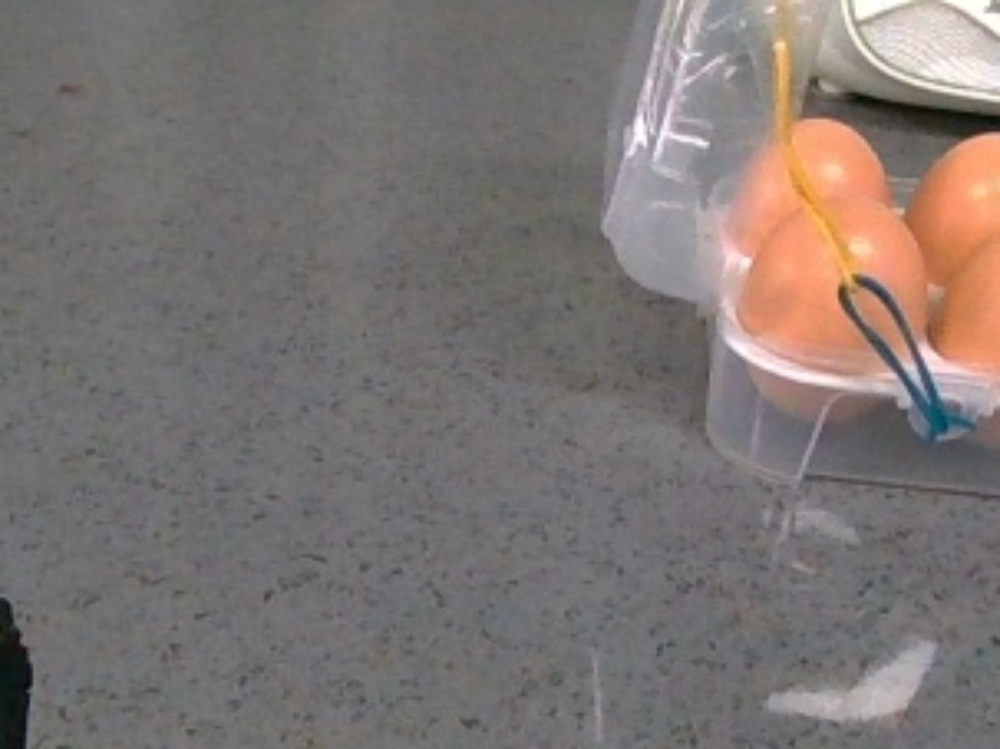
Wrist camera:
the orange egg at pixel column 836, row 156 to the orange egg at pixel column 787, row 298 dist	1.9 inches
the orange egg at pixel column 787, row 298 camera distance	11.9 inches
